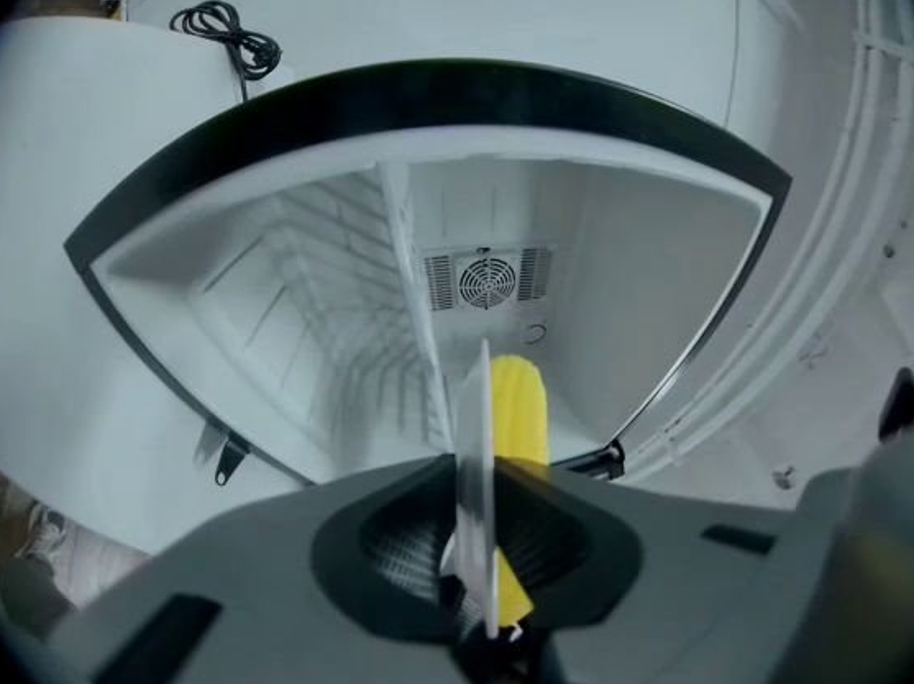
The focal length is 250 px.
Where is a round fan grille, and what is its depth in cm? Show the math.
Pixel: (486, 282)
Edges: (460, 282), (514, 282)
Size in the image = 514 - 460 = 54 px
Physical size ≈ 7.7 cm
Depth = focal length × physical size / size in the image = 250 × 7.7 / 54 = 35.6 cm
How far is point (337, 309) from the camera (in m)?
0.32
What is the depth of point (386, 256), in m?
0.29
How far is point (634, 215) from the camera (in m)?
0.21
